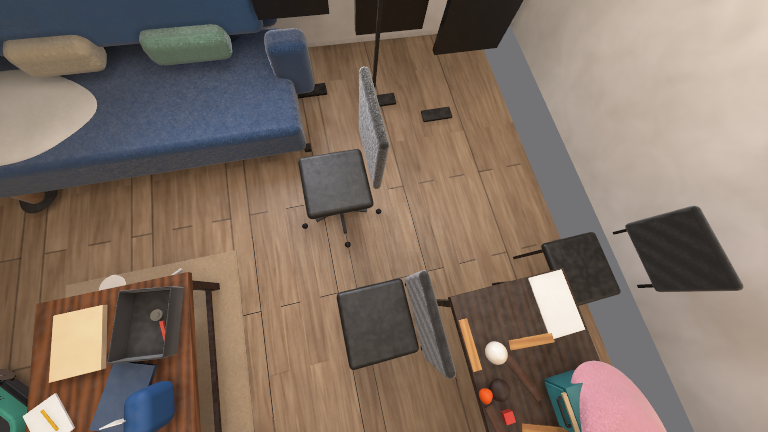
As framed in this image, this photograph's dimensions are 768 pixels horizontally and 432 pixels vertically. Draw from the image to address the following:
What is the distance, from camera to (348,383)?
2.050 meters

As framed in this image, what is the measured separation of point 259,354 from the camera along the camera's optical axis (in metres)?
2.049

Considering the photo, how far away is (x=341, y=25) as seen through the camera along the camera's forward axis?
2.733 meters

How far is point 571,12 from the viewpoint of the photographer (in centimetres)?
247.9

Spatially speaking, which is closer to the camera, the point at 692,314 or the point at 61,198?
the point at 692,314

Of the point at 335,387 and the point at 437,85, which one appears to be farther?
the point at 437,85

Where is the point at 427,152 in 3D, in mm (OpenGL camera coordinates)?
(418, 610, -2658)

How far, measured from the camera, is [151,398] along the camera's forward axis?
4.478ft

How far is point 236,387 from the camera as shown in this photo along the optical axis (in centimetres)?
196.7

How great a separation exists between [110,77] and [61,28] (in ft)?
1.146

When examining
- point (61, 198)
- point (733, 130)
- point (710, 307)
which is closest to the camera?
point (733, 130)

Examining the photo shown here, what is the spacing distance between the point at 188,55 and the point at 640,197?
3.586 m

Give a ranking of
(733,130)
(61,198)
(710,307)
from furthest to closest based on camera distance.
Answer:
(61,198) > (710,307) > (733,130)

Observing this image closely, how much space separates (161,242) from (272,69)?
162.6cm

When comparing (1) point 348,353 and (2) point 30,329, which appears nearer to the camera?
(1) point 348,353

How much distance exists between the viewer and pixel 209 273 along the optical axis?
2.161m

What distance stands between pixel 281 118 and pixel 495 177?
6.423 ft

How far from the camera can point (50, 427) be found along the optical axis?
4.760 feet

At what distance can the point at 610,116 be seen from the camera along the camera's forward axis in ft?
7.633

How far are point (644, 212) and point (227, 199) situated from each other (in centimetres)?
341.9

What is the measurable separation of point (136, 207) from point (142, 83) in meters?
0.965

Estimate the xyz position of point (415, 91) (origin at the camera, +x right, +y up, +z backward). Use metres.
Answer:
(0.324, 1.279, -2.845)

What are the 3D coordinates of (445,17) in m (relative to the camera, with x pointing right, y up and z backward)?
(0.385, 1.243, -1.734)
